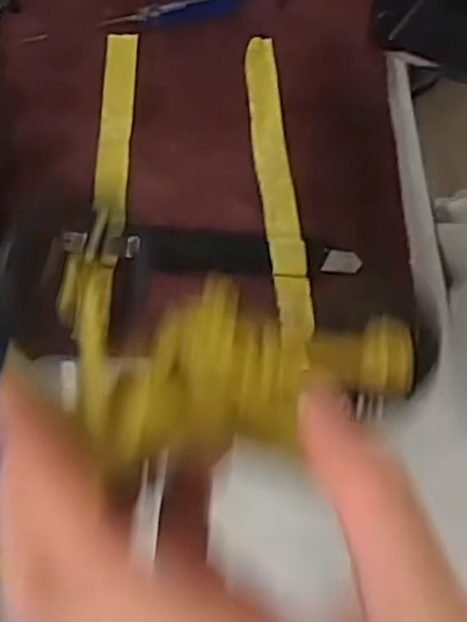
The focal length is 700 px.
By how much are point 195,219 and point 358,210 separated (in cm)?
7.6

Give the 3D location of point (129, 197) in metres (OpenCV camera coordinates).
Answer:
(-0.049, -0.054, 0.328)

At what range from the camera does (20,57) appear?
32.9cm

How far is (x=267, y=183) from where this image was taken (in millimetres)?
341

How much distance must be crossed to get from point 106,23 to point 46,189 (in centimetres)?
9.5

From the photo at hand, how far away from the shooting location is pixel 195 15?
0.341 metres

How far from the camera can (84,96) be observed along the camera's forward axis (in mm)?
332

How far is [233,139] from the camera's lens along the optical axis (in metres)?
0.342

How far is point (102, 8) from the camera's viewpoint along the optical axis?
34.1 centimetres

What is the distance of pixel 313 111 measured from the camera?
0.346 meters

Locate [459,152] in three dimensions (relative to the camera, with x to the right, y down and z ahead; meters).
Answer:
(0.169, -0.123, 0.551)

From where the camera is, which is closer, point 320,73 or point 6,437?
point 6,437

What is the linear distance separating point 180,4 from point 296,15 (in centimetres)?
6.1

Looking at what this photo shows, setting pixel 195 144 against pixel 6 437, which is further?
pixel 195 144

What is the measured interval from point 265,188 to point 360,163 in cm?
4.6

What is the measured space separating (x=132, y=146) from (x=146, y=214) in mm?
36

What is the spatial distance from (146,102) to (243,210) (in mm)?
72

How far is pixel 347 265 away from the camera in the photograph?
1.102 feet

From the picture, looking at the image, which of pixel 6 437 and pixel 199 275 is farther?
pixel 199 275

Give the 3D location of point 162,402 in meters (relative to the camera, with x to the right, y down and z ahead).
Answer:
(-0.017, 0.021, 0.175)

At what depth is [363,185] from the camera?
13.36 inches
